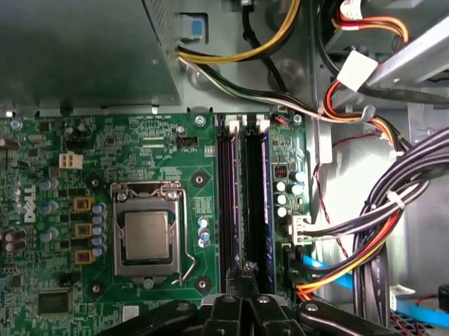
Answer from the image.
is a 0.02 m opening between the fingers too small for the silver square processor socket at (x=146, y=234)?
Yes.
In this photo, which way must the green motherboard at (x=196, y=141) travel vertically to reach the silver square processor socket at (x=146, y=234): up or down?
Down.
